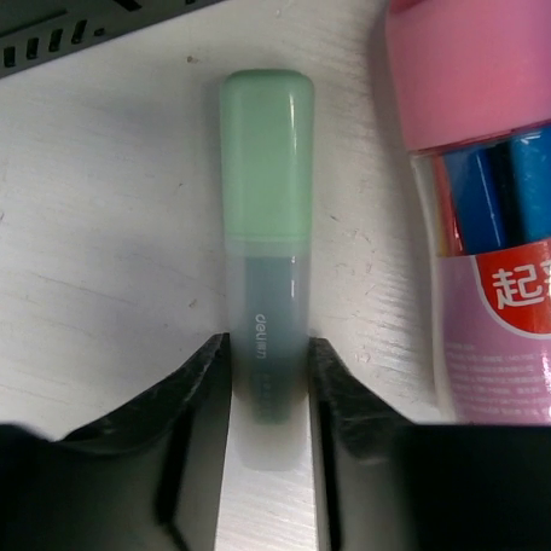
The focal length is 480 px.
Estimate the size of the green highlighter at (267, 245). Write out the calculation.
Actual span ~ 9.6 cm
Edges: (267, 70), (267, 422)
Span in the image = 422 - 70 = 352 px
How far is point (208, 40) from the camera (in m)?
0.13
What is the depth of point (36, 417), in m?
0.17
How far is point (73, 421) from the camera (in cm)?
16.5
